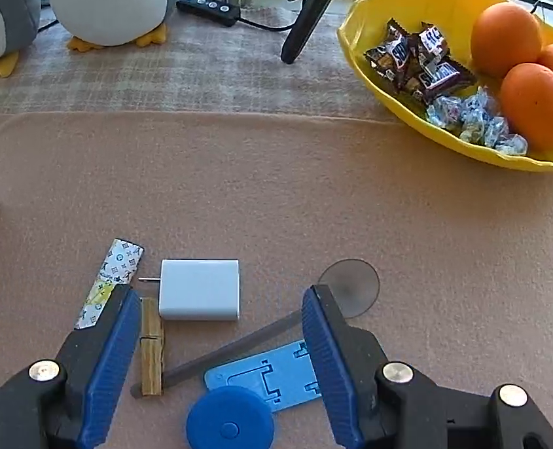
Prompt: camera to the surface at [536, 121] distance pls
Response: The surface at [536, 121] is at a depth of 27.0 centimetres.

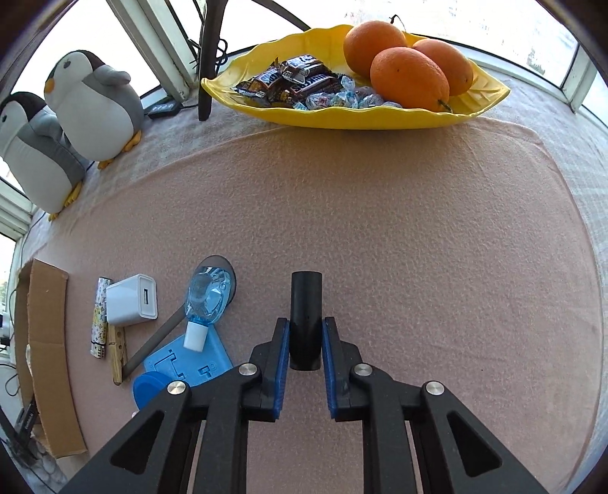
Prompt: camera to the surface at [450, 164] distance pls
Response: The surface at [450, 164] is at a depth of 15.8 centimetres.

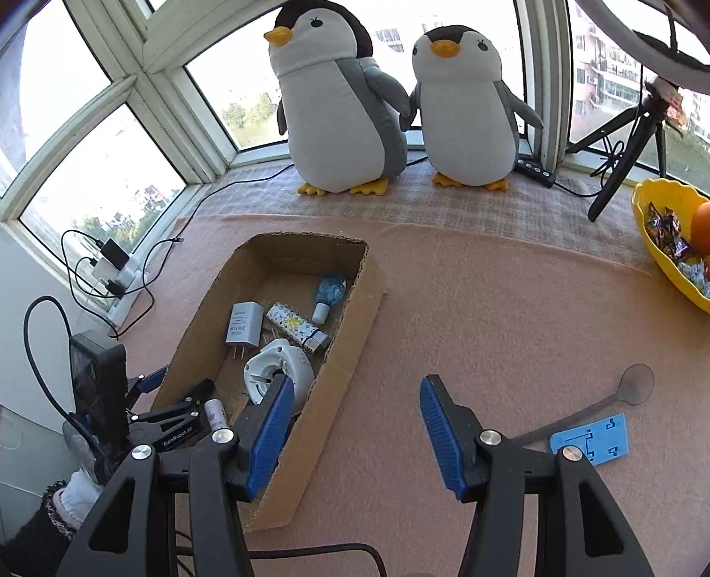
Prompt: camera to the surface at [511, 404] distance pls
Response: The surface at [511, 404] is at a depth of 19.6 centimetres.

